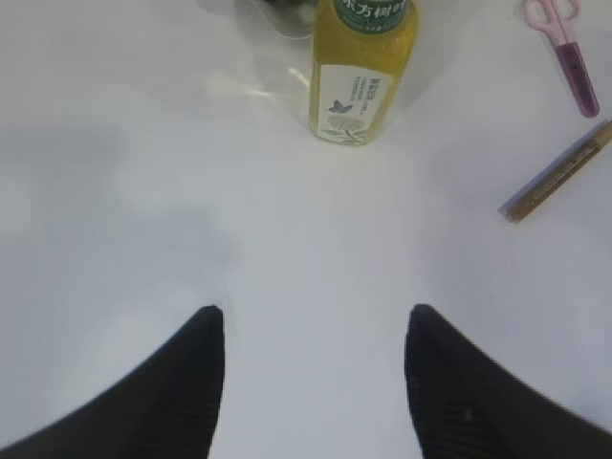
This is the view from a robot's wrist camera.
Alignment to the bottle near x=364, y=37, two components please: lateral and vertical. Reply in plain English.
Roughly 2.8 centimetres right and 7.1 centimetres up.

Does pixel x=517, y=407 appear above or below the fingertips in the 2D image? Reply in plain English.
In the 2D image, pixel x=517, y=407 is below the fingertips.

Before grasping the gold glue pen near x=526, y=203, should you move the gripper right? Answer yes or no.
Yes.

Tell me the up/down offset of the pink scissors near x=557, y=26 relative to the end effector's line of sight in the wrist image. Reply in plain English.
Approximately 7.8 centimetres up.

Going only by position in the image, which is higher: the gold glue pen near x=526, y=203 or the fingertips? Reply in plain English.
In the image, the gold glue pen near x=526, y=203 appears higher than the fingertips.

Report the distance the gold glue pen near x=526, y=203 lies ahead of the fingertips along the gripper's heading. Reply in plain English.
Around 25.2 centimetres forward.

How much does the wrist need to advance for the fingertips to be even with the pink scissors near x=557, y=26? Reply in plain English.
Around 34.3 centimetres to go.

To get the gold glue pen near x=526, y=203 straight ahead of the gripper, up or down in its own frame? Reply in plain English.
It's down in the gripper's frame.

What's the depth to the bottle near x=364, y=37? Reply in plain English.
Depth: 25.0 centimetres.

